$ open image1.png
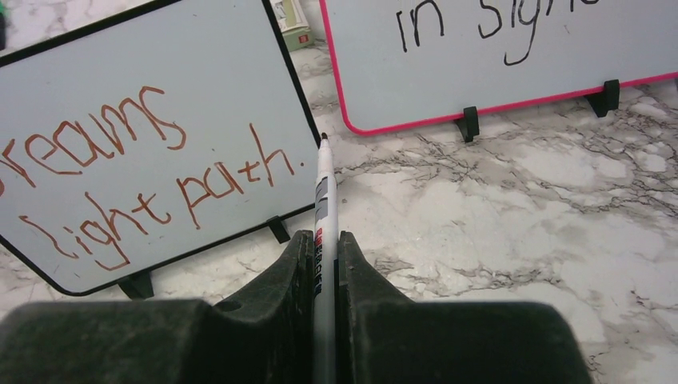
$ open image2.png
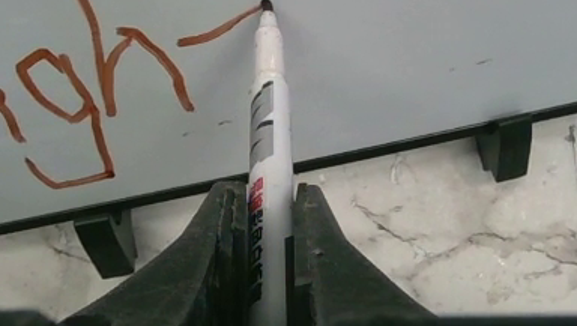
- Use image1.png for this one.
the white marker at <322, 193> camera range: 6 inches
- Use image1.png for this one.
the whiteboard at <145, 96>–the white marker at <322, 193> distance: 8 inches
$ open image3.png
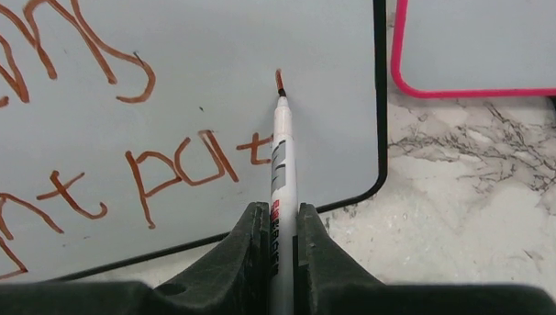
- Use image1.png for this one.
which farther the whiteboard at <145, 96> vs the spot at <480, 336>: The whiteboard at <145, 96>
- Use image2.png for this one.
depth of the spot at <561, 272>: 11 inches
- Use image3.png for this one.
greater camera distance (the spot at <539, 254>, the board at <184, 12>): The spot at <539, 254>
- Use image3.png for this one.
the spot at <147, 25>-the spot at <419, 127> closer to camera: The spot at <147, 25>
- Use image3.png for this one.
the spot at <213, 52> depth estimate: 7 inches
